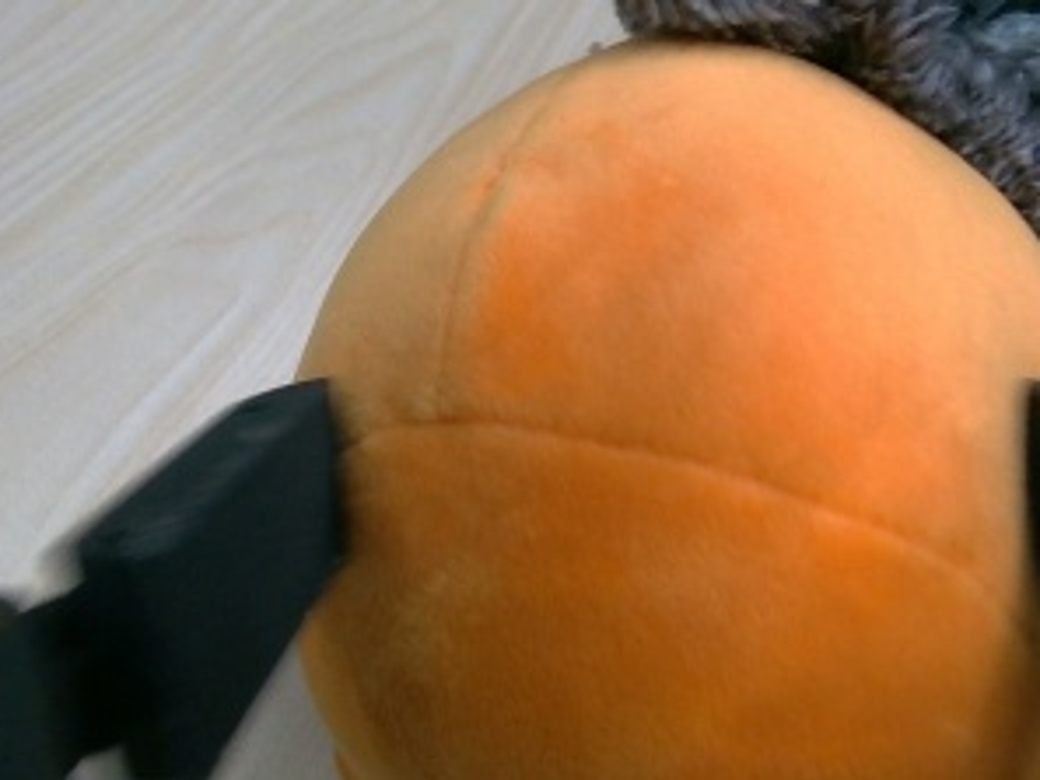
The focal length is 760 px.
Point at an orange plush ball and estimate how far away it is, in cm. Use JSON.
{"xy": [705, 327], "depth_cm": 7.6}
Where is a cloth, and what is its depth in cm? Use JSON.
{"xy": [985, 103], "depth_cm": 11.4}
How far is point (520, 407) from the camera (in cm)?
7.8
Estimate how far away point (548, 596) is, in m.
0.076
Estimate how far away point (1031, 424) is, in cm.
8.5
